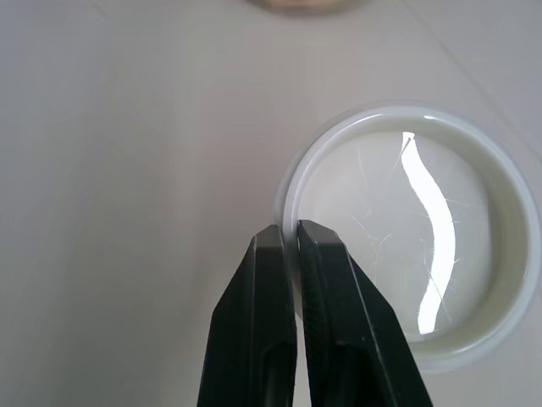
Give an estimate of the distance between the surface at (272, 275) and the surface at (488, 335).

Roughly 0.070 meters.

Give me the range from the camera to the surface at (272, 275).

Roughly 0.068 meters.

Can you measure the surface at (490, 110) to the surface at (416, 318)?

Roughly 0.244 meters.

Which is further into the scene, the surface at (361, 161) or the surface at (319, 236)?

The surface at (361, 161).

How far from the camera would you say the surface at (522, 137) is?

Roughly 0.263 meters.

